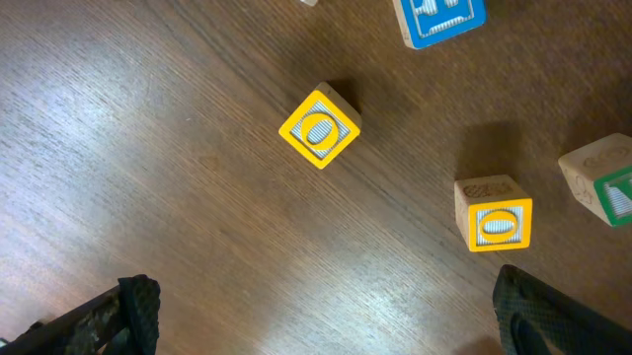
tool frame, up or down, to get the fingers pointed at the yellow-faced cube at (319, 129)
Up

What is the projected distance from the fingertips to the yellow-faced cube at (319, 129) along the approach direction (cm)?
Around 8.3 centimeters

